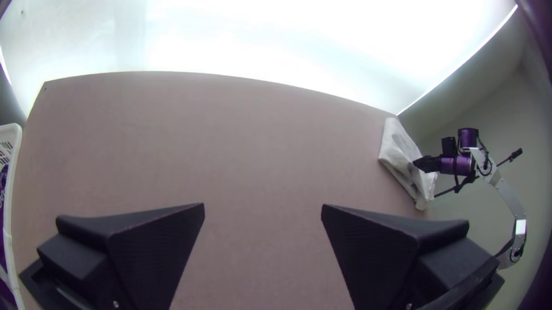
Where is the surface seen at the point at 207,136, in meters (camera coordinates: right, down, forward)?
(-0.095, -0.038, 0.336)

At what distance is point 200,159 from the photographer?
1.032 feet

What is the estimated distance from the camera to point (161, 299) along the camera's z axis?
5.9cm

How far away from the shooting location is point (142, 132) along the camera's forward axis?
29.2 centimetres

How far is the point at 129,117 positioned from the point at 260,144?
25.0 centimetres

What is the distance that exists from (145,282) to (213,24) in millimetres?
498

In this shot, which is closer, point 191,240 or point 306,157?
point 191,240

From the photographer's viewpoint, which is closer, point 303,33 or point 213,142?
point 213,142

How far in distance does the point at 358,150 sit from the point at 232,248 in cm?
40.1

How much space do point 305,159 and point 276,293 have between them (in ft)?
0.854

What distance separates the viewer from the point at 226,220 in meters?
0.288

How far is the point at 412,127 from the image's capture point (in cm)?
113.8

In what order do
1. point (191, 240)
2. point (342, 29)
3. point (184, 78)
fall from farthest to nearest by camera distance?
point (342, 29) > point (184, 78) > point (191, 240)

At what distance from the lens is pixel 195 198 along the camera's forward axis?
28.4 centimetres

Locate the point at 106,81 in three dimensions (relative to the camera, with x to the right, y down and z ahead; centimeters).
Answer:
(-32.5, -16.2, 29.5)

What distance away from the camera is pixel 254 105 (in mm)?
407

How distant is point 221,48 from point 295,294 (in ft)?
1.858

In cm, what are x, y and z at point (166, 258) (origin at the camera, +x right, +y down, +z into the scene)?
(-3.9, 4.1, 6.7)

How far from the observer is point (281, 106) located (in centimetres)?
43.7

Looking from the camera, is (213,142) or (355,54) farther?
(355,54)

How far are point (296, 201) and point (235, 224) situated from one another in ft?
0.394

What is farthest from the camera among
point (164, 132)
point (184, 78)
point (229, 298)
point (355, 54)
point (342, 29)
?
point (355, 54)

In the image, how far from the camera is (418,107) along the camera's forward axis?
89.1 centimetres
